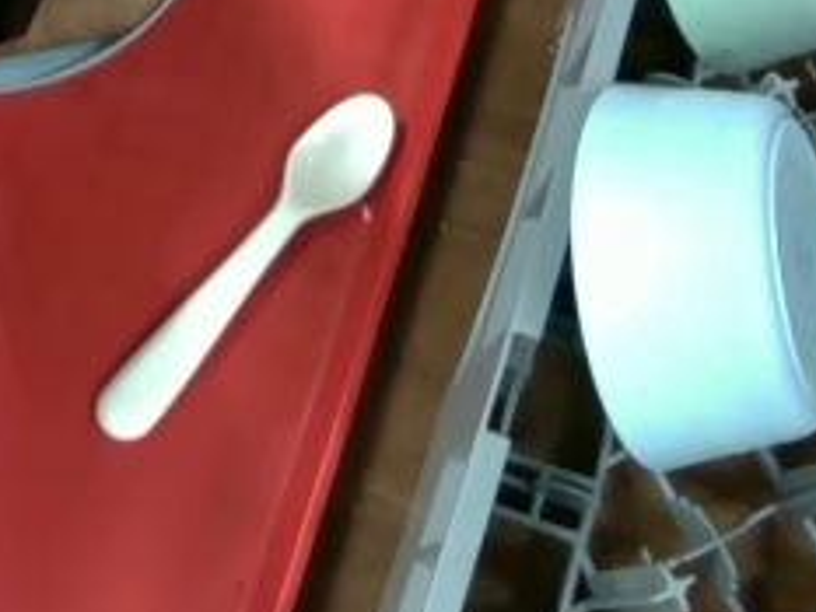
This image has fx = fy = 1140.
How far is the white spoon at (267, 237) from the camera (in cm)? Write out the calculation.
Actual size ≈ 15.8 cm
Endpoints: (100, 421), (387, 106)
Size in the image = √((387 - 100)² + (421 - 106)²) = 426 px
Depth = focal length × actual size / size in the image = 1140 × 15.8 / 426 = 42.3 cm
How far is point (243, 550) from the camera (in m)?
0.388
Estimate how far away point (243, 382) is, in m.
0.411
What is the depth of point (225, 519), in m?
0.392
